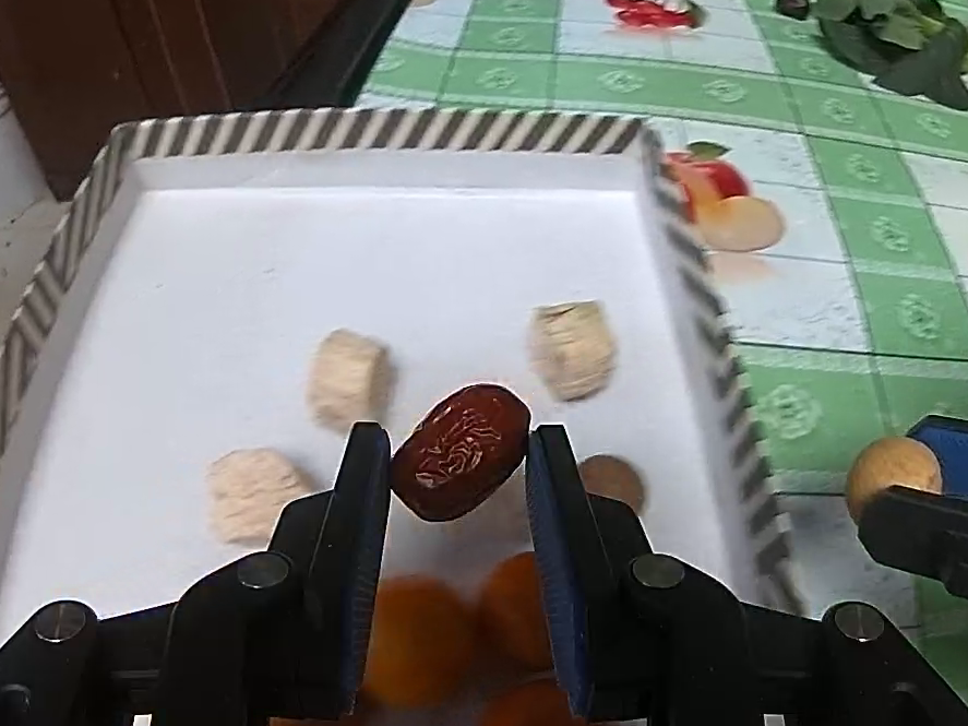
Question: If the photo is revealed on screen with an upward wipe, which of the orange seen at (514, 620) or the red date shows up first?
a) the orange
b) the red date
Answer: a)

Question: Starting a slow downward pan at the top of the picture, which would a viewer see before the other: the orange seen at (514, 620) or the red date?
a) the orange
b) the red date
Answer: b)

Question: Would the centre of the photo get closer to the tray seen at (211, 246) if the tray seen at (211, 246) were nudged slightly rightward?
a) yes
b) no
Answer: a)

